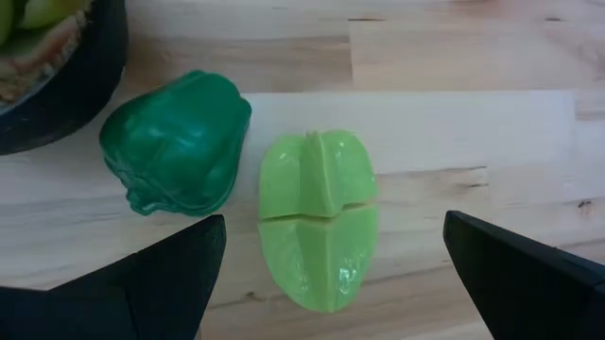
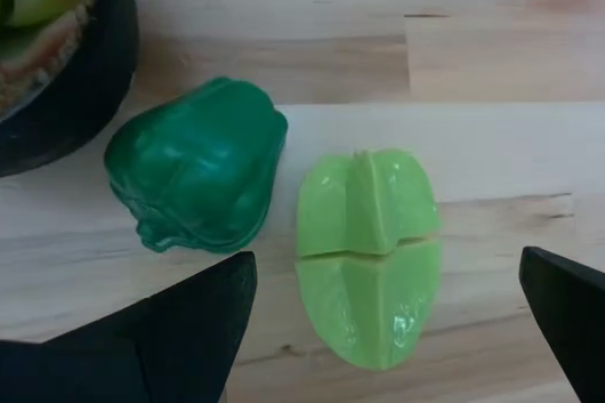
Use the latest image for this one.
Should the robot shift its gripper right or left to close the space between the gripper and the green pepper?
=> left
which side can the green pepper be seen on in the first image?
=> left
